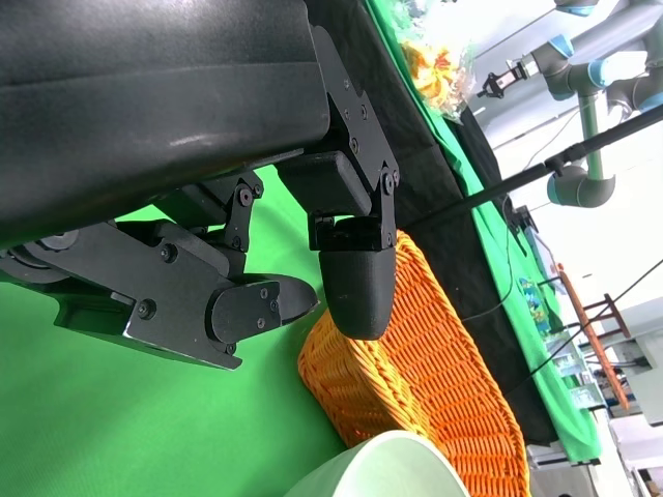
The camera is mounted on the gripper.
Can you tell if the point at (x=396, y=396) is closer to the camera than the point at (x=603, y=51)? Yes.
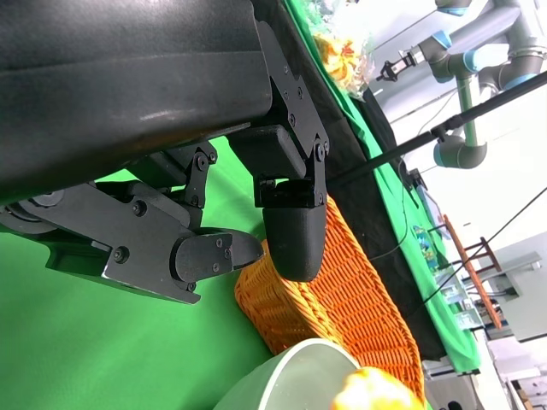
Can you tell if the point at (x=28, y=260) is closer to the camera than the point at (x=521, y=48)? Yes.
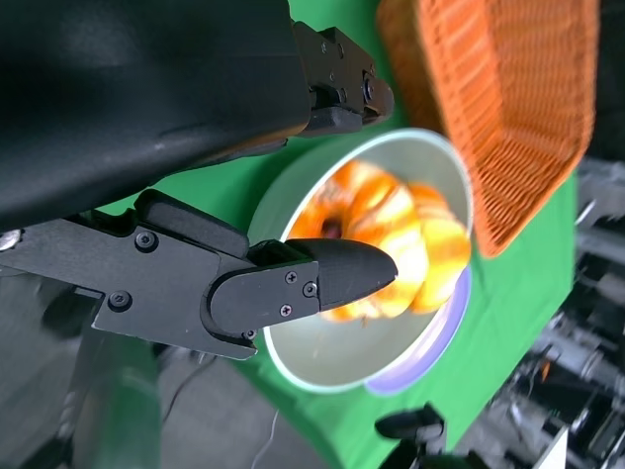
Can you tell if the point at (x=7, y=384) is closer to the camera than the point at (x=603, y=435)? Yes.
